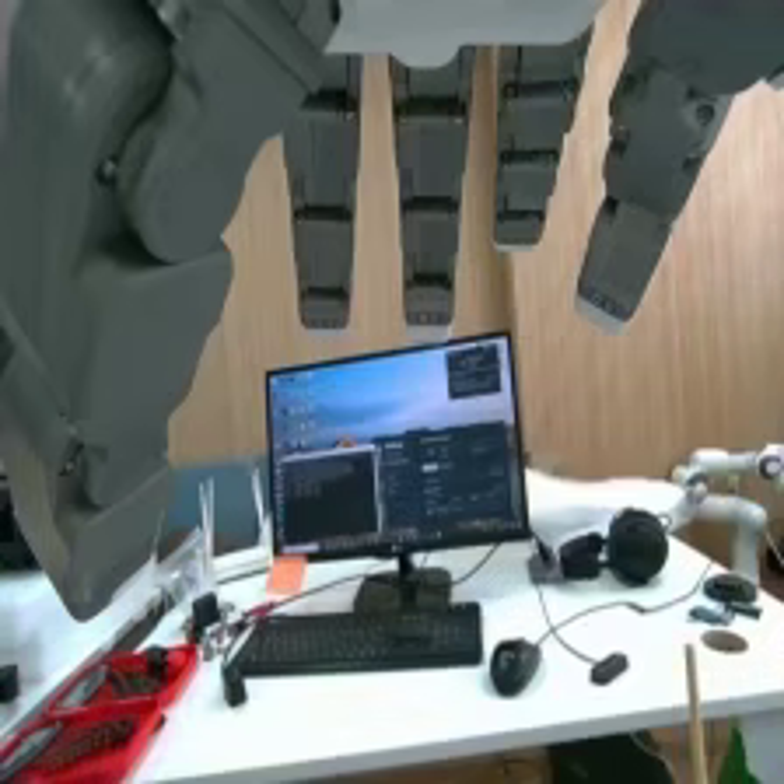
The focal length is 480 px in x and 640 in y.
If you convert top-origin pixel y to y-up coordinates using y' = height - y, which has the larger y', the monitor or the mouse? the monitor
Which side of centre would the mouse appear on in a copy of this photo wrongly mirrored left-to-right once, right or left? left
